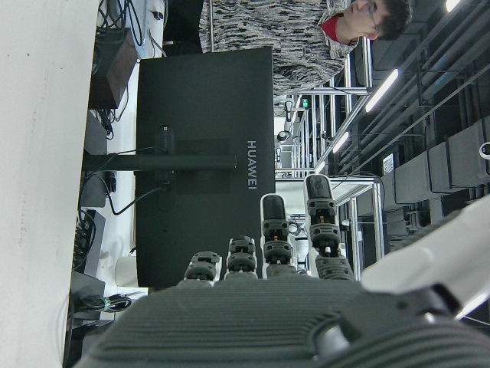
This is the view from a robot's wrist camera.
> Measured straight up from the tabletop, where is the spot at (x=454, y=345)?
about 34.4 cm
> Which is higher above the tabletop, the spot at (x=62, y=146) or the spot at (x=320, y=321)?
the spot at (x=320, y=321)
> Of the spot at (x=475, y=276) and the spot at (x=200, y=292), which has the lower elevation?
the spot at (x=200, y=292)
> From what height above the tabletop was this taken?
about 30.7 cm
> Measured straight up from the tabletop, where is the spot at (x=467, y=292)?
about 35.4 cm
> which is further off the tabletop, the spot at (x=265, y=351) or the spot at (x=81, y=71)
the spot at (x=265, y=351)
